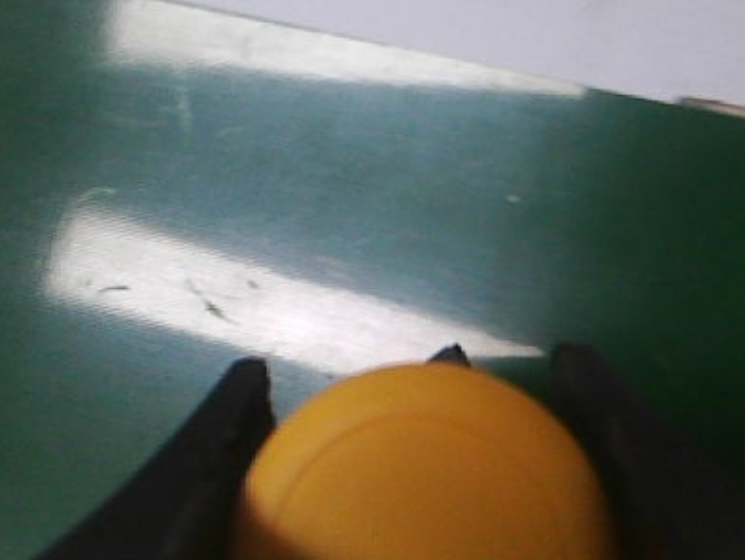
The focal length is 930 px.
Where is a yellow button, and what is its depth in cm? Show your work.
Pixel: (424, 511)
Edge pixels: (239, 506), (606, 506)
Apparent size = 606 - 239 = 367 px
Real size ~ 3.4 cm
Distance from the camera = focal length * real size / apparent size = 930 * 3.4 / 367 = 8.6 cm
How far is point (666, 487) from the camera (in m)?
0.081
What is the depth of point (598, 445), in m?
0.092
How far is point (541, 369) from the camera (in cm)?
19.3
